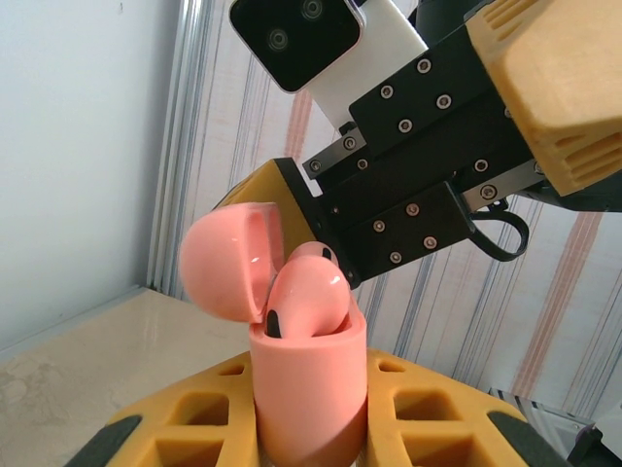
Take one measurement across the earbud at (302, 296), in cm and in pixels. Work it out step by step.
Real span ≈ 1.5 cm
Edge pixels: (269, 296), (350, 296)
Span in pixels = 350 - 269 = 81 px
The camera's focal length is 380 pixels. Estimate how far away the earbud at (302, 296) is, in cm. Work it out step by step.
Distance from the camera = focal length * real span / span in pixels = 380 * 1.5 / 81 = 7.0 cm
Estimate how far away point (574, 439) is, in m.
0.610
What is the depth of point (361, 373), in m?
0.065
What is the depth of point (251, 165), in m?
0.764
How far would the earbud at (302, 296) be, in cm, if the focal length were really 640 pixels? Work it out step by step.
Distance from the camera = focal length * real span / span in pixels = 640 * 1.5 / 81 = 11.9 cm
